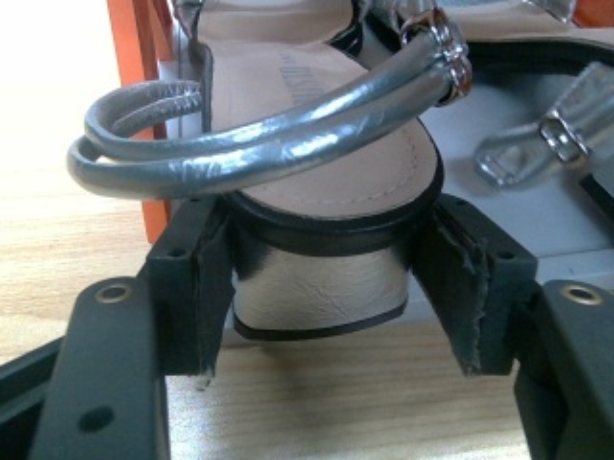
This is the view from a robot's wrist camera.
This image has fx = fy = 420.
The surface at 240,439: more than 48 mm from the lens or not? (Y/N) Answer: Y
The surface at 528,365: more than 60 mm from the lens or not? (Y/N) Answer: Y
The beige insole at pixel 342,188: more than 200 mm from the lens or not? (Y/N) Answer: N
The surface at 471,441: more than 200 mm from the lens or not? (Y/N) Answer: N
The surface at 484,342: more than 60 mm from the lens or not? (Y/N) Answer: Y
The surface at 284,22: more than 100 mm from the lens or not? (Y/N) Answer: Y
